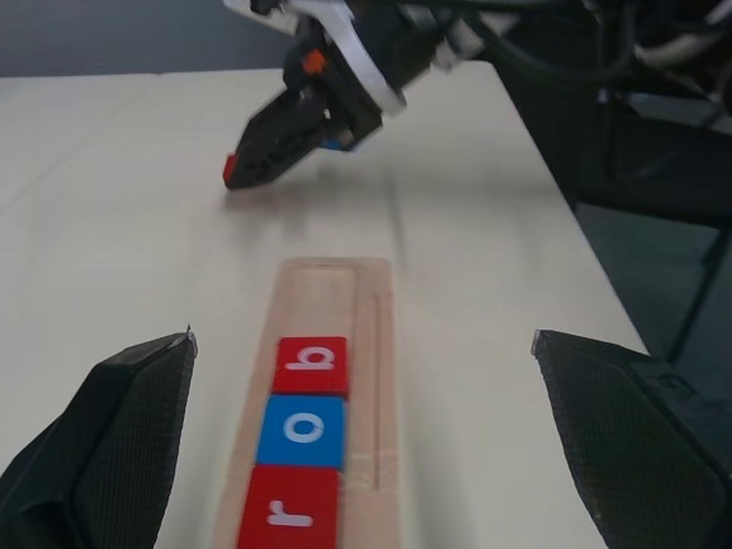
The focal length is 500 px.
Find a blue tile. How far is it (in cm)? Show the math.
Position in the image: (305, 427)
Edge pixels: (263, 428), (344, 433)
Apparent span = sqrt((344 - 263)^2 + (433 - 428)^2) = 81 px
Physical span ≈ 3.0 cm
Depth = focal length * physical span / apparent span = 500 * 3.0 / 81 = 18.5 cm
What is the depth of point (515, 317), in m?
0.241
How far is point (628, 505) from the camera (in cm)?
7.3
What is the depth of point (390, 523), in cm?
16.1
